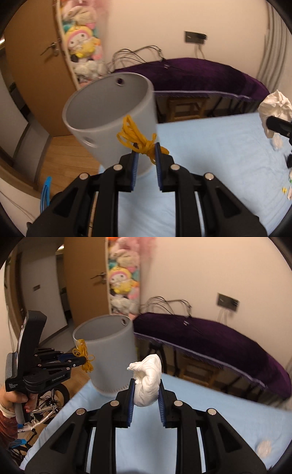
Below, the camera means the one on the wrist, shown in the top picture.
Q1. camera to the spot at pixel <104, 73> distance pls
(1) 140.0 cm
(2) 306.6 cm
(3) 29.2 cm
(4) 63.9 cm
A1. (4) 63.9 cm

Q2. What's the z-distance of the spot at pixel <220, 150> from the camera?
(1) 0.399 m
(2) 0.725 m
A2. (1) 0.399 m

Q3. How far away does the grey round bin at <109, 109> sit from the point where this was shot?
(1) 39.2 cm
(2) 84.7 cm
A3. (1) 39.2 cm

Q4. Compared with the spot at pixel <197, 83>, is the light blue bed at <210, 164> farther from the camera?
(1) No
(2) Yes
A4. (1) No

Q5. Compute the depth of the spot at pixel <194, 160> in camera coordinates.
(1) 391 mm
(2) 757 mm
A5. (1) 391 mm

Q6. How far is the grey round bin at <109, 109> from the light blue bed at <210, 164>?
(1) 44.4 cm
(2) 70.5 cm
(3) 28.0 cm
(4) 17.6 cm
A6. (1) 44.4 cm

